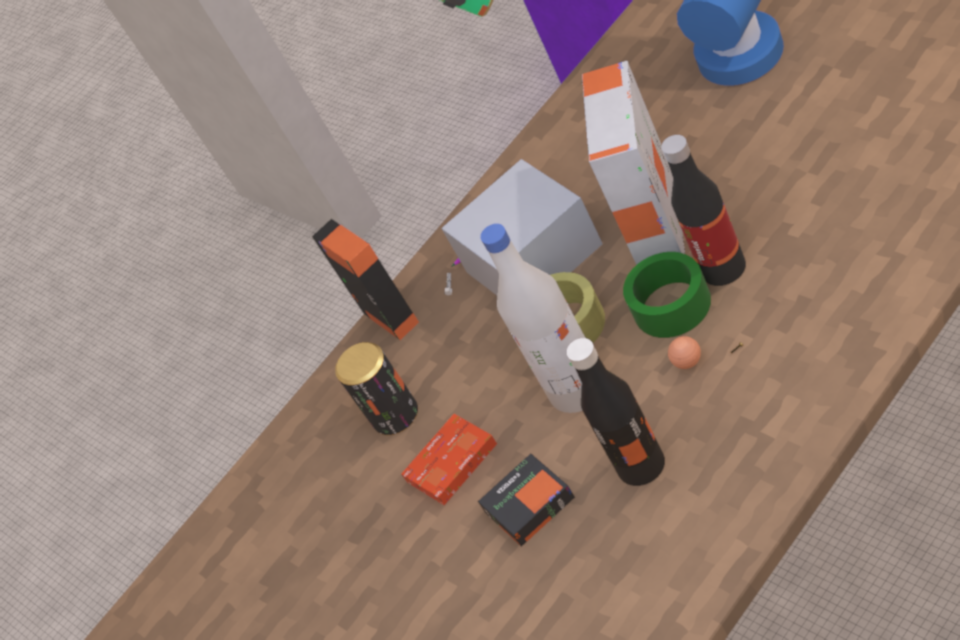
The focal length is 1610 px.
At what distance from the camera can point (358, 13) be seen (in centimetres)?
419.8

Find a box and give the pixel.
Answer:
(630, 162)

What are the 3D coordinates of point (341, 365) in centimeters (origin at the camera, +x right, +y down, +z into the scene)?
(-17.4, 5.7, 203.1)

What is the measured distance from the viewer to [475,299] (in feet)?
7.187

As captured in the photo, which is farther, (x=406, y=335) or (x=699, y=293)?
(x=406, y=335)

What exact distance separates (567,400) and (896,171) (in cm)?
51.7

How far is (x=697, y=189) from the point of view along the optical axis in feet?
6.338

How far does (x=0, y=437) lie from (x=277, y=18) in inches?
53.89

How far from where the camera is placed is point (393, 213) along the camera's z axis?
366.2 cm

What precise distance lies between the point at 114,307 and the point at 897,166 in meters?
2.252

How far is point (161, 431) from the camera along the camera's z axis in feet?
11.475

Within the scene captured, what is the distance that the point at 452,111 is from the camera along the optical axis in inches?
149.99

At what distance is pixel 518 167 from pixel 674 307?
329 mm

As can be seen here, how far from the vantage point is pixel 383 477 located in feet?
6.739

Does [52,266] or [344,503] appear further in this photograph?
[52,266]

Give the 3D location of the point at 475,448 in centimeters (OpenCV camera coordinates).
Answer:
(-0.6, 15.9, 200.0)

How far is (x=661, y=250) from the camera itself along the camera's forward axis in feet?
6.778

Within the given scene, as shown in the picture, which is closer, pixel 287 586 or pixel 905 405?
pixel 287 586
